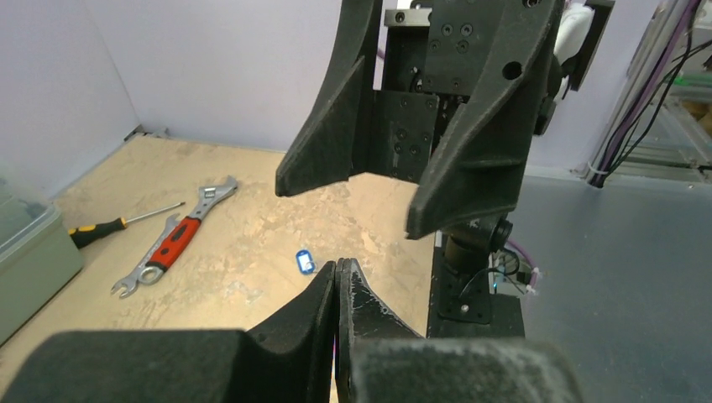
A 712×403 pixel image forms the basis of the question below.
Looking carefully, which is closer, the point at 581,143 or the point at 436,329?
the point at 436,329

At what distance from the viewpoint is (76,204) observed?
665mm

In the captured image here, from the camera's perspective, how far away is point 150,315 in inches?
19.39

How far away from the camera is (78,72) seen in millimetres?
721

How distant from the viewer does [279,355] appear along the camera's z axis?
0.137 feet

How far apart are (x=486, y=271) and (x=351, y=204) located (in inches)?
10.35

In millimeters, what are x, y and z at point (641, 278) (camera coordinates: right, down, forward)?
(419, 112, 534)

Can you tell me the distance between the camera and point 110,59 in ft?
2.59

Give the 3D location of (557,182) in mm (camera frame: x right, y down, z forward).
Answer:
(385, -40, 703)

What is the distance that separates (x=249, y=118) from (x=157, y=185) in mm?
241

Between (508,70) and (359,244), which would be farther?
(359,244)

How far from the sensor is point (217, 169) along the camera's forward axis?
0.75 meters

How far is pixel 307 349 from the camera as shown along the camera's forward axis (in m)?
0.07

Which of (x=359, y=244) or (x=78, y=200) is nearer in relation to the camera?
(x=359, y=244)

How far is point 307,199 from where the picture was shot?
67.3cm

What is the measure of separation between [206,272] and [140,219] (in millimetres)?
190

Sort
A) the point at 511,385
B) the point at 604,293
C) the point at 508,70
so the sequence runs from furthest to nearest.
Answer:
the point at 604,293 → the point at 508,70 → the point at 511,385

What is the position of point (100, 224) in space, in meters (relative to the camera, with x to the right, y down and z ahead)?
(-0.432, 0.036, 0.596)

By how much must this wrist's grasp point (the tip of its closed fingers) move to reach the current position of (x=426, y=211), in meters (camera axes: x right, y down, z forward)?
(0.031, -0.021, -0.018)

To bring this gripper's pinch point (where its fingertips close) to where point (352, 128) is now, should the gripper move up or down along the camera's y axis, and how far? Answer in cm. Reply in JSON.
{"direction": "up", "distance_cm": 6.3}

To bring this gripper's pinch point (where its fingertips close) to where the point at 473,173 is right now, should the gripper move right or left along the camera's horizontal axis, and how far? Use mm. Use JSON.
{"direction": "right", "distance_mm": 58}

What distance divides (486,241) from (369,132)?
30.0 centimetres

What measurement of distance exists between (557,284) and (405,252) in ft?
0.75

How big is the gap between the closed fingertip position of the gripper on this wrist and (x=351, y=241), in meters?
0.45

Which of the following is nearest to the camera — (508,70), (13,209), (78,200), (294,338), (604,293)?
(294,338)

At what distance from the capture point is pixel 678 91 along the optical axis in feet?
3.18

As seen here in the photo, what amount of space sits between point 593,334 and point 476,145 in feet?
1.46
